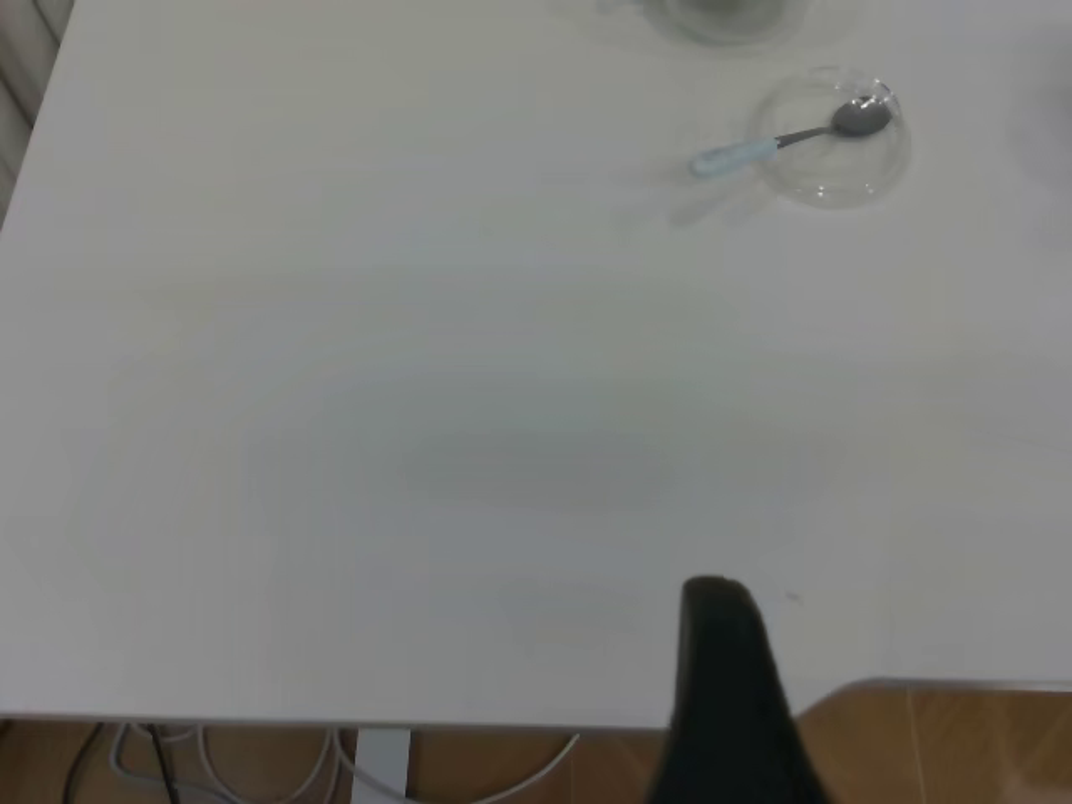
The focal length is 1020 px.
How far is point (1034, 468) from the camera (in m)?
0.50
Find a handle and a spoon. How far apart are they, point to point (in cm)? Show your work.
Handle: at (712, 163), depth ≈ 57.8 cm
Spoon: at (865, 116), depth ≈ 59.0 cm
Difference in the image plane ≈ 9.3 cm
Depth difference = 59.0 - 57.8 = 1.2 cm
Total distance = sqrt(difference in the image plane^2 + depth difference^2) = sqrt(9.3^2 + 1.2^2) = 9.4 cm
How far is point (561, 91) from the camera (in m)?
0.60
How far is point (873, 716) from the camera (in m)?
1.43
